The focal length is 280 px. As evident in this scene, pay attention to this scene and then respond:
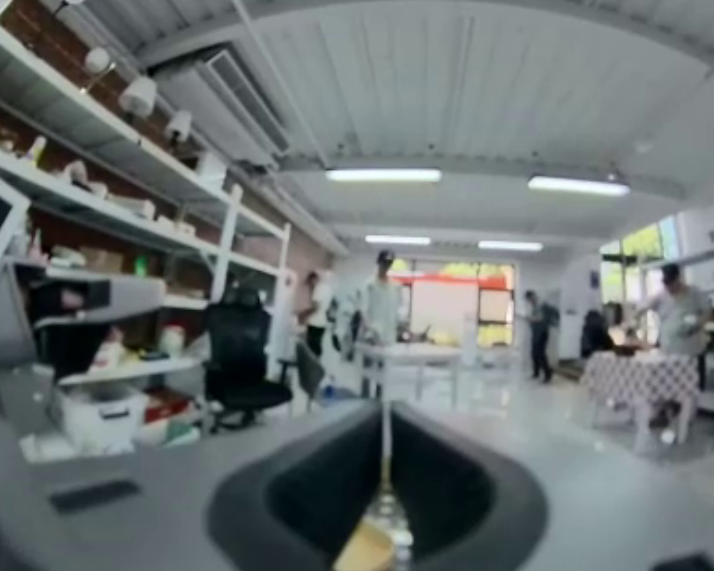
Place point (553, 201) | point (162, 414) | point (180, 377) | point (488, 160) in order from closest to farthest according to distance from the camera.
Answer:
1. point (162, 414)
2. point (180, 377)
3. point (488, 160)
4. point (553, 201)

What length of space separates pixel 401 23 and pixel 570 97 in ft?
4.93

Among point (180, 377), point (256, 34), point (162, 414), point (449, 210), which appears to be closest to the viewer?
point (256, 34)

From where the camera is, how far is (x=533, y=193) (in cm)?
326.3

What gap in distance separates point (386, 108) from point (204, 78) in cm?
154.1

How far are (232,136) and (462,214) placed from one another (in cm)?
357.5

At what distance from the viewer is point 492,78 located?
1680 mm

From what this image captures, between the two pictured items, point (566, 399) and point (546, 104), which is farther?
point (566, 399)

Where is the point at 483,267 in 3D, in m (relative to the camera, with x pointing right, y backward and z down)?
(2.513, -5.193, -0.336)

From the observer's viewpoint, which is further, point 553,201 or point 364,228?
point 364,228

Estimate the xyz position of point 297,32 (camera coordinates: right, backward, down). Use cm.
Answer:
(-46.3, -151.6, -176.3)

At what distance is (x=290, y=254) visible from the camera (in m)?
4.73

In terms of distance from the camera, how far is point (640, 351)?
174.9 centimetres

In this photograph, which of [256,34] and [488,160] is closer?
[256,34]

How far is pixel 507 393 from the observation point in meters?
3.47

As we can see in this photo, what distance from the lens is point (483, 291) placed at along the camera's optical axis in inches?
203.45

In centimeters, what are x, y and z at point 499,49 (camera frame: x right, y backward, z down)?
(96.2, -139.7, -164.6)

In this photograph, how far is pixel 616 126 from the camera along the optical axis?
1.70m

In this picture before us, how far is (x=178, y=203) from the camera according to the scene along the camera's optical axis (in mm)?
2153

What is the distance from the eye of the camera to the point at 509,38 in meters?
1.29

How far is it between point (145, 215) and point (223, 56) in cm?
121.0

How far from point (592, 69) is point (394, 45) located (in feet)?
4.93

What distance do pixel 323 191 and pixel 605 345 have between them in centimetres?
646.0
